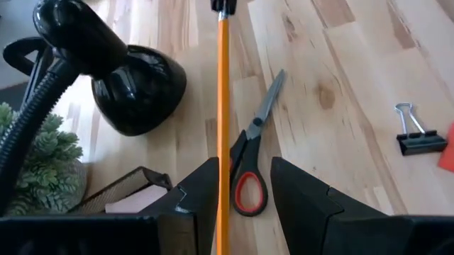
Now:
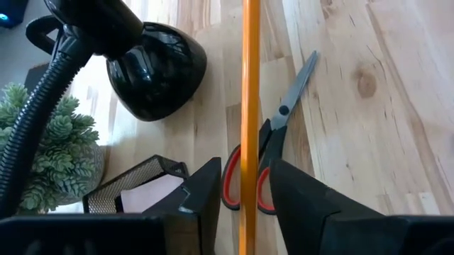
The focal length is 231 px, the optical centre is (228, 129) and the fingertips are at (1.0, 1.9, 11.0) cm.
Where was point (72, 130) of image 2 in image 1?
[56, 147]
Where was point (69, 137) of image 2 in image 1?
[53, 153]
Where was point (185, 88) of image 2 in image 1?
[166, 104]
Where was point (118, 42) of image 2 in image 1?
[104, 63]
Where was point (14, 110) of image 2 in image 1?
out of view
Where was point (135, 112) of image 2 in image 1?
[119, 127]
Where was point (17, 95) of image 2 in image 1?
[2, 113]
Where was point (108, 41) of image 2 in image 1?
[94, 62]
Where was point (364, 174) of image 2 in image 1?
[329, 174]
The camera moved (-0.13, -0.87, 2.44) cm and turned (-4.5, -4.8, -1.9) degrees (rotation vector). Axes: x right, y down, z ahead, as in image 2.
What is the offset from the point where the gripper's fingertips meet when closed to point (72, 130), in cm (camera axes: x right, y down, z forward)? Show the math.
In image 1: (56, 147)
Lens distortion: small, but the point shifts too little to triangulate reliably
Depth by eye ≈ 26.7 cm
Right of the camera ≈ -18.2 cm
Down from the camera ≈ 0.1 cm
Offset = (right, down, depth) − fingertips = (-18.2, 0.1, 26.7) − (1.0, 1.9, 11.0) = (-19.2, -1.8, 15.7) cm
Between the fingers? no
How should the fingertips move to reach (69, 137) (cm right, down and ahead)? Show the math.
In image 1: (53, 153)
Lens distortion: small
Corrected for the turn = (53, 153) rotated by (4.5, 4.8, 1.9) degrees = (82, 129)
Disparity in x = 82 − 69 = 13 px
Pixels from centre = 82 − 228 = -146 px
Depth = (focal length × move right − pixels from centre × move ahead) ÷ disparity = (231 × (-0.13) − (-146) × 2.44) ÷ 13 = (-30.03 − (-356.24)) ÷ 13 = 326.21 ÷ 13 = 25.1 cm
Right of the camera ≈ -17.5 cm
Down from the camera ≈ 0.8 cm
Offset = (right, down, depth) − fingertips = (-17.5, 0.8, 25.1) − (1.0, 1.9, 11.0) = (-18.5, -1.1, 14.1) cm
Between the fingers? no
